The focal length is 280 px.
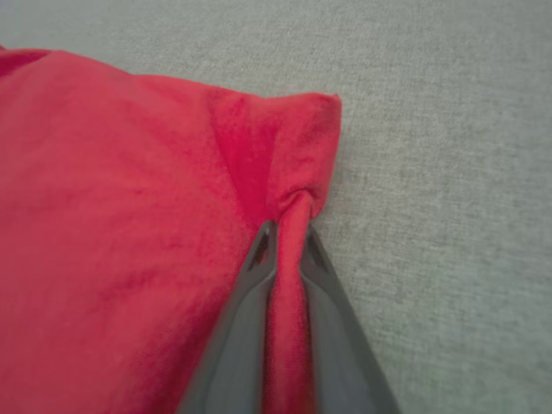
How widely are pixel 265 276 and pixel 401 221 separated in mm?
47

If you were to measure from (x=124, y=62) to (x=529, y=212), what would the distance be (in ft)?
0.656

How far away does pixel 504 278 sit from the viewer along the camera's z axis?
7.9cm

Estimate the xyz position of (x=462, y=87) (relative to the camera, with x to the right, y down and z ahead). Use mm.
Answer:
(77, -49, 115)

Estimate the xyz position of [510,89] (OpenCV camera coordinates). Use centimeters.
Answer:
(9.5, -4.7, 11.1)

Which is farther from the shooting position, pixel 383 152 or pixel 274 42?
pixel 274 42

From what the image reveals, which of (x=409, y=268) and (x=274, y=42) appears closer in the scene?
(x=409, y=268)

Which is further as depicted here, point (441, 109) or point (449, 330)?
point (441, 109)

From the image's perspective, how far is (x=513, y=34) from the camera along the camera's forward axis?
129 mm

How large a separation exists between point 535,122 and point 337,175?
0.076 metres

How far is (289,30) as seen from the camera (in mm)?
153

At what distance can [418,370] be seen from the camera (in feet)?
0.235

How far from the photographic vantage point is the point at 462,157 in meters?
0.100

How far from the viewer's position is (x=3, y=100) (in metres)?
0.145

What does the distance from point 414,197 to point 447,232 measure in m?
0.015

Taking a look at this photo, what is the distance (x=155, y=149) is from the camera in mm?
118

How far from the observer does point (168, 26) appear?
0.175 m

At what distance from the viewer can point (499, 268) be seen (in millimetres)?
81

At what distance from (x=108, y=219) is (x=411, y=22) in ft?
0.556

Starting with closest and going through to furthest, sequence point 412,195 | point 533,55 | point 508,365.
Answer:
1. point 508,365
2. point 412,195
3. point 533,55

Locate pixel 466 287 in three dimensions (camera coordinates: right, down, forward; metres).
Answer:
(0.054, 0.023, 0.080)

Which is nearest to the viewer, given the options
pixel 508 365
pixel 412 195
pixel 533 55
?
pixel 508 365
